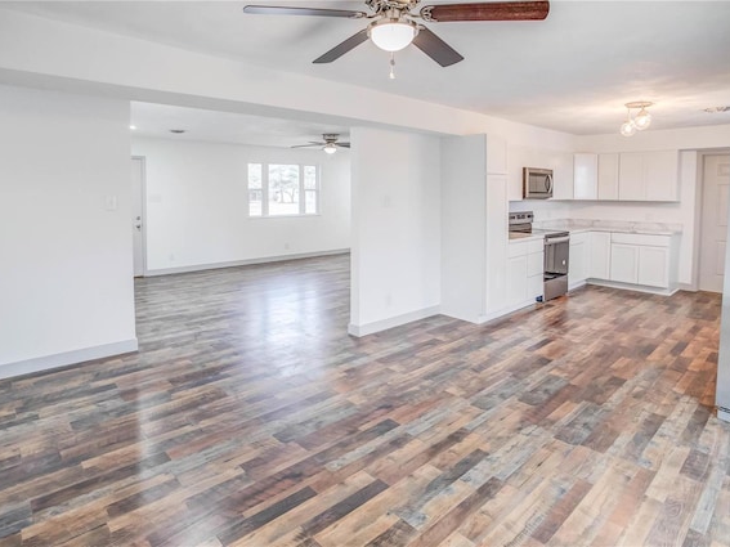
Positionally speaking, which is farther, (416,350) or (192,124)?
(192,124)

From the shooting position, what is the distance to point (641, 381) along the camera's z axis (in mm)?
3825

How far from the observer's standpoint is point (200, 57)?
3286mm

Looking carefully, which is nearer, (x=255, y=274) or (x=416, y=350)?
(x=416, y=350)

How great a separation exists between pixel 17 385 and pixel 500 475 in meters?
3.48

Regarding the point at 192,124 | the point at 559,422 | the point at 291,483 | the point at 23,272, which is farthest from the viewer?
the point at 192,124

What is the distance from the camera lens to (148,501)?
7.38 ft

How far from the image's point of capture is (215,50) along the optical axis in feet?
10.6

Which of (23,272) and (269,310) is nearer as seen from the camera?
(23,272)

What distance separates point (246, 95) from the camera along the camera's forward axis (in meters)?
3.55

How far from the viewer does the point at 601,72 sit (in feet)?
12.7

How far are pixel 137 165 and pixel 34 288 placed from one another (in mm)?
5038

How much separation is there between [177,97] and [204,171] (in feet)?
19.4

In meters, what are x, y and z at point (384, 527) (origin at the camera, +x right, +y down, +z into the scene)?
(0.08, 1.11, 2.12)

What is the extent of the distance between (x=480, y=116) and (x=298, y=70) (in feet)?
9.12

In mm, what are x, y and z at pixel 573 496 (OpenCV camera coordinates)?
(997, 1068, 2365)

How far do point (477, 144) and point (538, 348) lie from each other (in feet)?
7.39

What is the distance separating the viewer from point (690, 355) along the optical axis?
4422 millimetres

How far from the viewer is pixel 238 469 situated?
2.54 metres

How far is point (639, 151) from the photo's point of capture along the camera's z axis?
728cm

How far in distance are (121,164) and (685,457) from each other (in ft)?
14.8

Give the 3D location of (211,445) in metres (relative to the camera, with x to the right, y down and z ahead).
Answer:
(-0.89, 1.00, 2.77)

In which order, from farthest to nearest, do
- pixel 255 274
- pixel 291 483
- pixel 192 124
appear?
pixel 255 274, pixel 192 124, pixel 291 483
